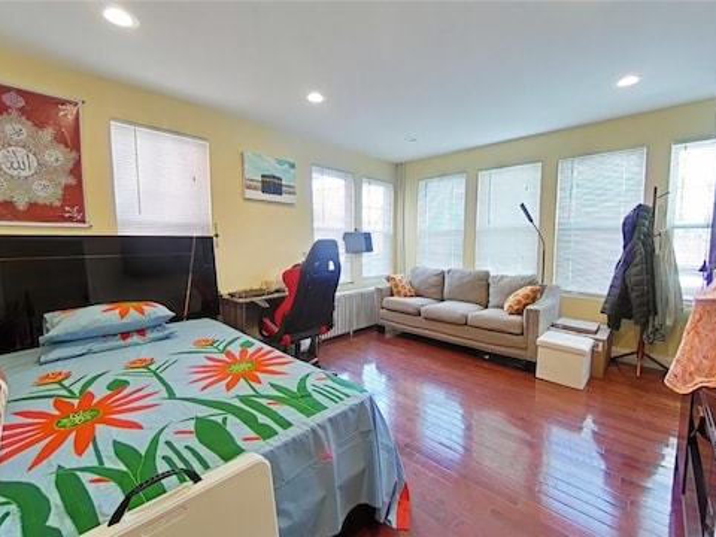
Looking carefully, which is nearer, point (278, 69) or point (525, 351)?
point (278, 69)

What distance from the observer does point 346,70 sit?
234 cm

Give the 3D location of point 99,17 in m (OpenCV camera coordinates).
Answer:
(-1.41, -1.37, 1.75)

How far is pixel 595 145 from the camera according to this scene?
11.4 ft

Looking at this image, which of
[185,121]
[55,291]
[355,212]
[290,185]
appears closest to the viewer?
[55,291]

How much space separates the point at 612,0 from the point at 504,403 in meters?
2.61

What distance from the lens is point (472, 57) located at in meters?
2.18

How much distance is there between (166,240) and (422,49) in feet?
8.14

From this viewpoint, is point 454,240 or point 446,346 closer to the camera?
point 446,346

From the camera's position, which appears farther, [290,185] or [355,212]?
[355,212]

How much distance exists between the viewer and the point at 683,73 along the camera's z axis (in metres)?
2.41

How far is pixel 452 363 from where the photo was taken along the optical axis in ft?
11.3

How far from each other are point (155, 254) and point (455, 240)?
3.72m

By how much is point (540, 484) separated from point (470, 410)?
744 millimetres

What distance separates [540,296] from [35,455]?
392 centimetres

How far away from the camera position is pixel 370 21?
1.81 m

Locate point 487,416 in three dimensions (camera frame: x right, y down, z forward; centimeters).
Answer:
(94, 109, 238)

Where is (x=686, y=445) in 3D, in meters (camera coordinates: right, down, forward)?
(1.38, 0.74, 1.37)

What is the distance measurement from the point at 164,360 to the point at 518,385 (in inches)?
110

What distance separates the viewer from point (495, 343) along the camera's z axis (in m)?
3.39

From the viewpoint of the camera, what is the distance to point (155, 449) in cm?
106

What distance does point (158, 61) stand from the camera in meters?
2.21

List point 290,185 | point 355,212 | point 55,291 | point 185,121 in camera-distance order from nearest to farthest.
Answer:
point 55,291 < point 185,121 < point 290,185 < point 355,212
